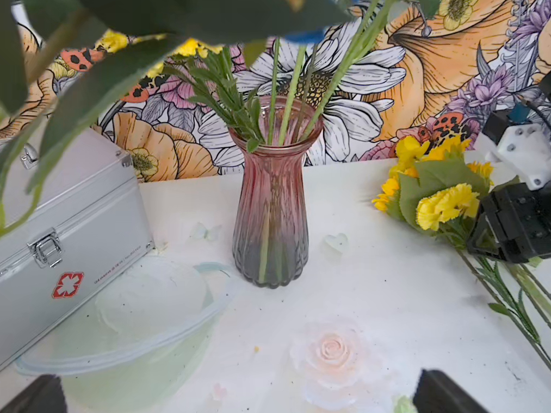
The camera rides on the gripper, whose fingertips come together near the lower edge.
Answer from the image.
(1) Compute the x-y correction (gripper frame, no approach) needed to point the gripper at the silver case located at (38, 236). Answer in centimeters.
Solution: Left: 21.4cm, down: 12.6cm
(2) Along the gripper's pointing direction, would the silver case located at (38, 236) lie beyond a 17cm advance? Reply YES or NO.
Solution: YES
